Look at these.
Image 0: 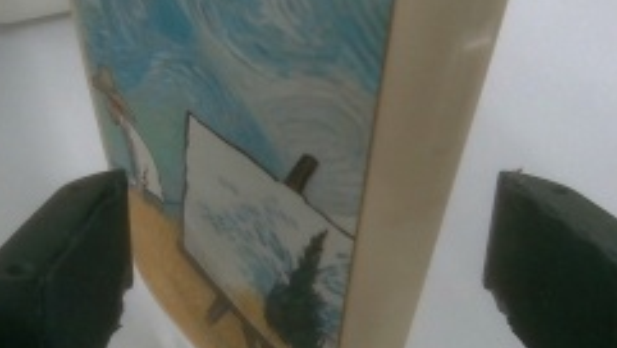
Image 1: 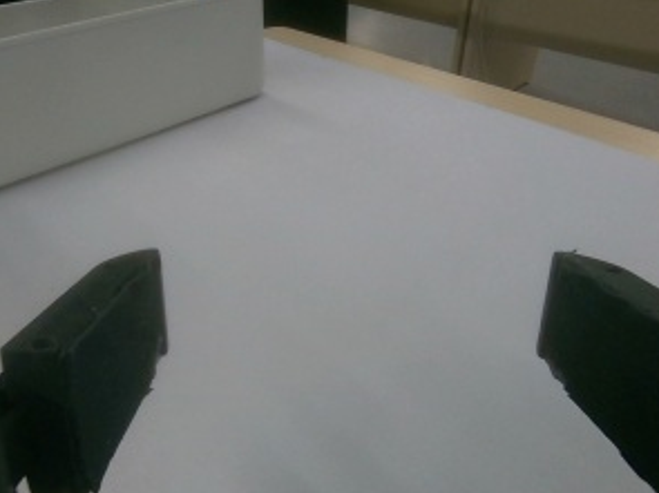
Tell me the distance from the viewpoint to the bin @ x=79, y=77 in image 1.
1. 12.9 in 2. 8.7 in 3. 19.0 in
1

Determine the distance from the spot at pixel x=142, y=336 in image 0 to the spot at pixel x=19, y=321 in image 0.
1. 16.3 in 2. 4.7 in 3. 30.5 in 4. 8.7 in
2

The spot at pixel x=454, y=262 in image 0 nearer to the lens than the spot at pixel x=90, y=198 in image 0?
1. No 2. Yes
1

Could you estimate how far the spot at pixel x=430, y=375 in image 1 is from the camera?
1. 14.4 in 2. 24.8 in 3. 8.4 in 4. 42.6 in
3

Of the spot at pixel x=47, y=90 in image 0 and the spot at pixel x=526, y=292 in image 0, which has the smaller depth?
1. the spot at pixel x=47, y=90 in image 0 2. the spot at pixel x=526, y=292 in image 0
2

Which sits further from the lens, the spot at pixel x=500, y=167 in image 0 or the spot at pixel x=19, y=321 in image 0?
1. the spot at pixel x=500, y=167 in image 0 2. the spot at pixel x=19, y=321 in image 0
1

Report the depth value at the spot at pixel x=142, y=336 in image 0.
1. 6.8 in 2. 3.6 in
1

